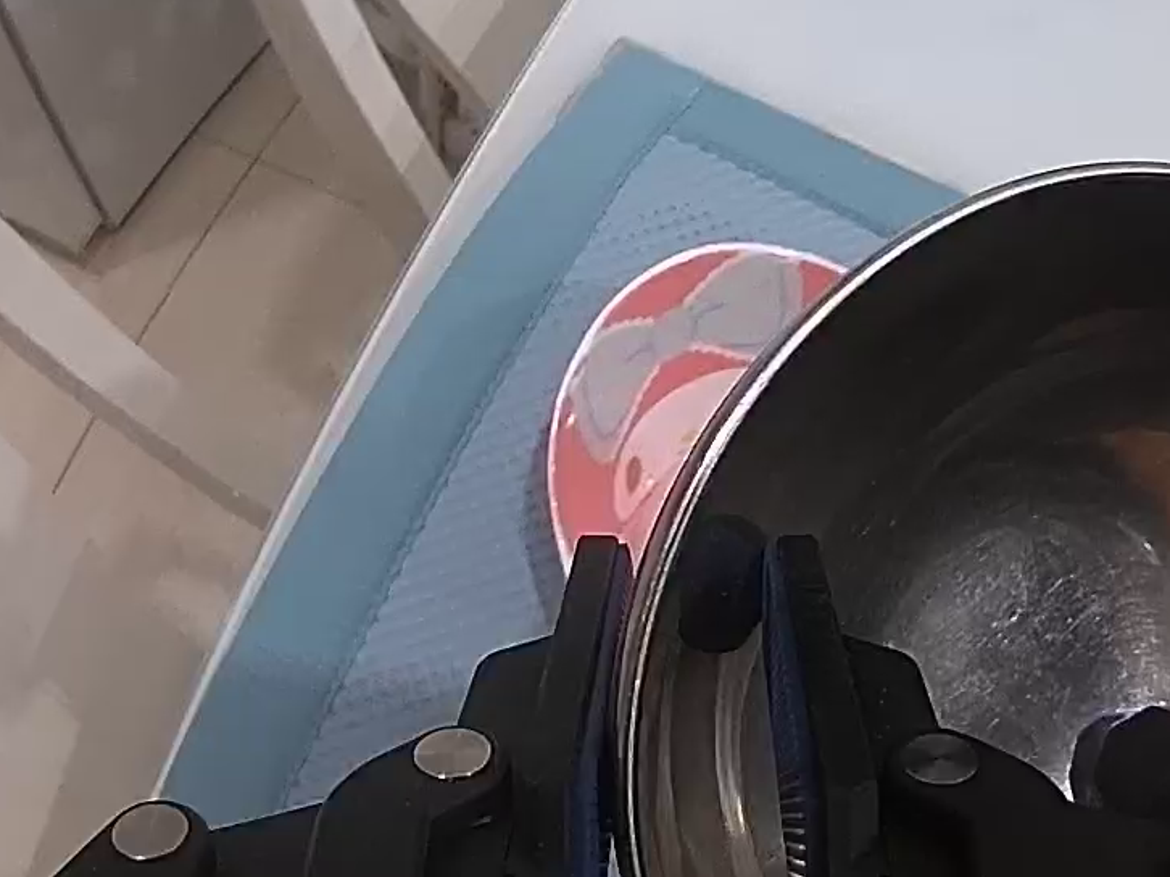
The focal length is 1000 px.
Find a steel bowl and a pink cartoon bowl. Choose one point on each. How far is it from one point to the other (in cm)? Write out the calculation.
Steel bowl: pixel (1119, 440), depth: about 14.3 cm
Pink cartoon bowl: pixel (688, 323), depth: about 25.3 cm
Offset in the image plane: about 6.9 cm
Depth offset = 25.3 - 14.3 = 11.0 cm
Distance = sqrt(offset in the image plane^2 + depth offset^2) = sqrt(6.9^2 + 11.0^2) = 13.0 cm
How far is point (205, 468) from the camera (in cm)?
33.3
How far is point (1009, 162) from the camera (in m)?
0.374
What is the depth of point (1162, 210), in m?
0.120
